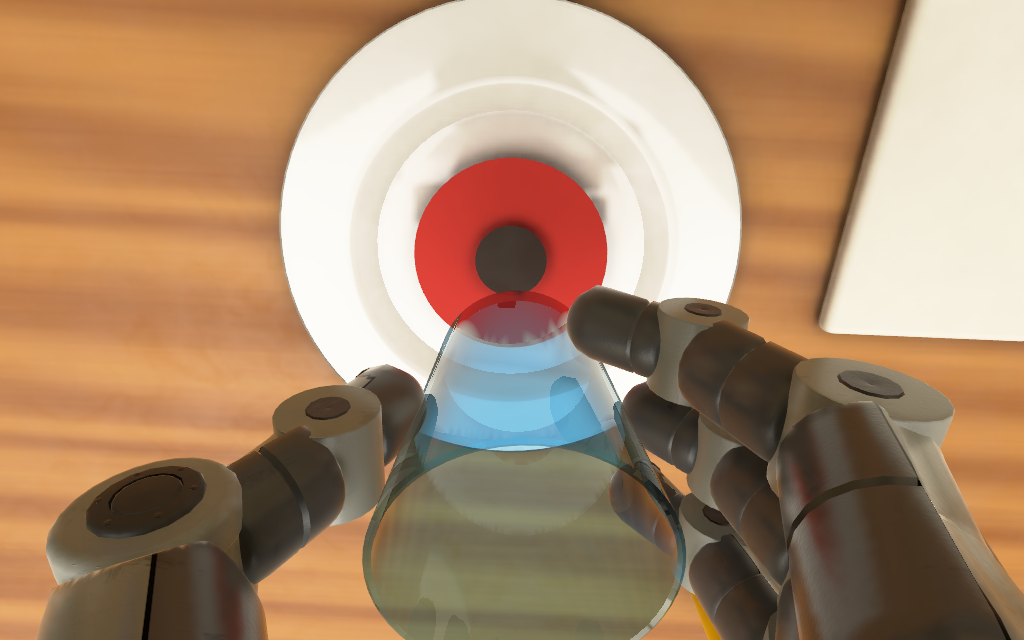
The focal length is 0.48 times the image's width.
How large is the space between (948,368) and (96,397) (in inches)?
22.31

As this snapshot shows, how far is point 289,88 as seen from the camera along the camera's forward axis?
27.2 centimetres

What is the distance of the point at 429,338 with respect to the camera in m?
0.318

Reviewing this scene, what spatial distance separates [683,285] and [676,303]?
0.179m

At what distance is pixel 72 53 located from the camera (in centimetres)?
26.6

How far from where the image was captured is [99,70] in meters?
0.269

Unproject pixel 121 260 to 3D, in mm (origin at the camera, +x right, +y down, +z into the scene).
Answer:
(-237, -36, 305)

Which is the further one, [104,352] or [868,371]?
[104,352]

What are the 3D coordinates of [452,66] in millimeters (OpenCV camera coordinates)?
(-30, -128, 255)

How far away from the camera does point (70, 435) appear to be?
1.144 feet

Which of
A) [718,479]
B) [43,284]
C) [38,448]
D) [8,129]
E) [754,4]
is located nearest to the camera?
[718,479]

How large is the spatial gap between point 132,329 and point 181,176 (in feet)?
0.354

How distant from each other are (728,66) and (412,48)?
166 millimetres

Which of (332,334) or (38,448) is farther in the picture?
(38,448)

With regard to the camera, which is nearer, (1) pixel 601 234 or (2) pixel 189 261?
(1) pixel 601 234

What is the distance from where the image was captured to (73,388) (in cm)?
33.6

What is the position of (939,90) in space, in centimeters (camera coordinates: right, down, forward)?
(22.0, -11.8, 26.0)

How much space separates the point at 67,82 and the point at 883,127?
43.8 cm

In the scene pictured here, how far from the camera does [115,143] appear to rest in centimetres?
28.2

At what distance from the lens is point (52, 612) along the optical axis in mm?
74

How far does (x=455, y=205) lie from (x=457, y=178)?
0.014 m

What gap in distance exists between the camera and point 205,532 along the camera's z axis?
86 millimetres

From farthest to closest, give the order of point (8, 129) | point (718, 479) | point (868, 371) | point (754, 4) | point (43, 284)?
1. point (43, 284)
2. point (8, 129)
3. point (754, 4)
4. point (718, 479)
5. point (868, 371)
